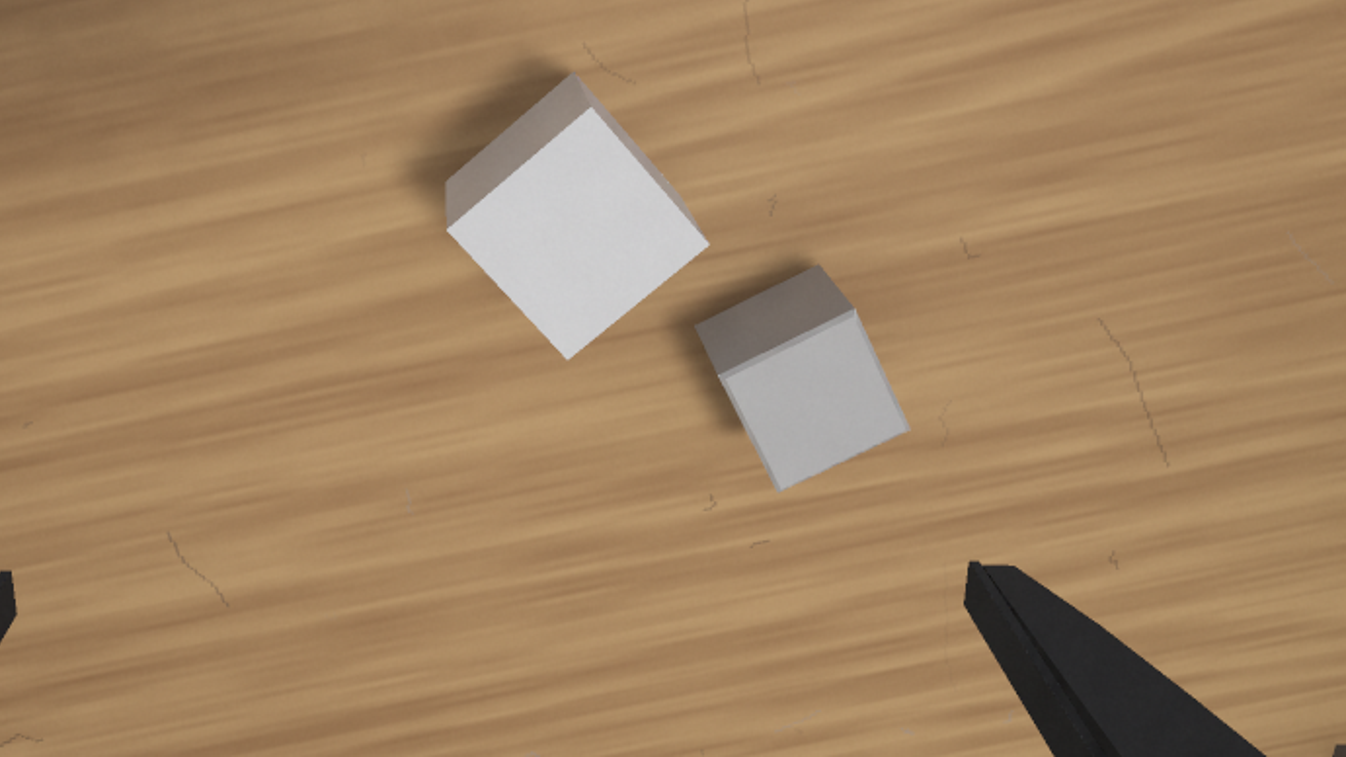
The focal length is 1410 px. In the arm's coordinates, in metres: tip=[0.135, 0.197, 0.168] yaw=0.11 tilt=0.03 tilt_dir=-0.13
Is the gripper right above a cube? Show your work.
Cube: at (570, 217)
Going straight down, the gripper lands at: (463, 133)
Offset right in the image: about 0.022 m
Offset up in the image: about -0.009 m
Image right, in the arm's axes = (cos(yaw), sin(yaw)) = (cos(0.11), sin(0.11)) = (0.994, 0.110)
Image up, in the arm's axes = (-sin(yaw), cos(yaw)) = (-0.110, 0.994)
Move = offset right * image right + offset up * image up = 0.022 * (0.994, 0.110) + (-0.009) * (-0.110, 0.994) = (0.023, -0.007) m
Target = tip + move = (0.135, 0.197) + (0.023, -0.007) = (0.158, 0.190) m
Distance to move = sqrt(0.023^2 + (-0.007)^2) = 0.024 m
Lined up (within 0.02 m)? 0.024 >= 0.02, so no
